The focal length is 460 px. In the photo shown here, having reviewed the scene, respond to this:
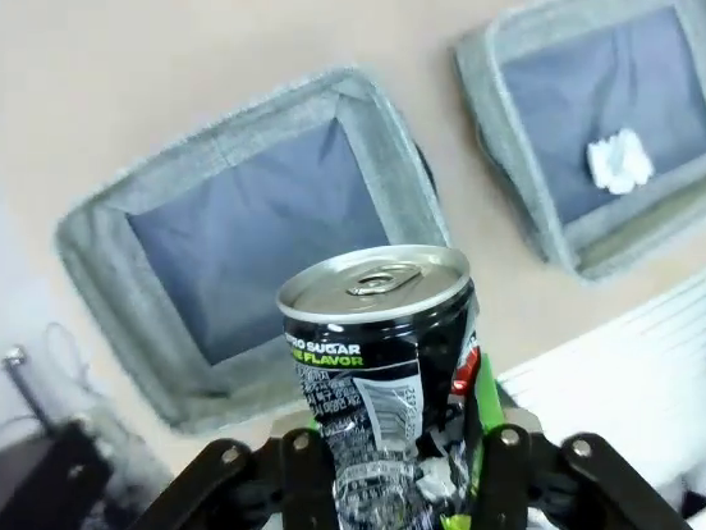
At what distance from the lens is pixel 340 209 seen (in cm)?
38.7

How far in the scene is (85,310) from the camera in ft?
1.104

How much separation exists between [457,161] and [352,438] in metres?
0.312

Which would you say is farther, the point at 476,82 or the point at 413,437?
the point at 476,82

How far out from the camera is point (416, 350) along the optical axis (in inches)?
4.19

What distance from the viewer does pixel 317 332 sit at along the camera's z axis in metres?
0.110

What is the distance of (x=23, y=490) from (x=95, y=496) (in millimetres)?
337

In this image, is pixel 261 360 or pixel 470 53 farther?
pixel 261 360

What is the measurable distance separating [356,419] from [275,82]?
32.3 centimetres

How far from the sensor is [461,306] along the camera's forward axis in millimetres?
113

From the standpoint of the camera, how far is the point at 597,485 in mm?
85

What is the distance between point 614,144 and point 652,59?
103 millimetres

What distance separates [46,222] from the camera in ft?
1.299

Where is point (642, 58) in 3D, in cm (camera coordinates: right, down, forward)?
(26.8, -19.5, 34.3)

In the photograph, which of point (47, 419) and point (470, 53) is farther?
point (47, 419)

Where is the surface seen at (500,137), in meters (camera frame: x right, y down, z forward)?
(0.105, -0.092, 0.313)

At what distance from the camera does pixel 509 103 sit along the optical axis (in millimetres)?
282

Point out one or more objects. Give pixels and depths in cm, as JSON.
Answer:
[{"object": "black-and-silver drink can", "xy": [381, 370], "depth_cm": 10.7}]
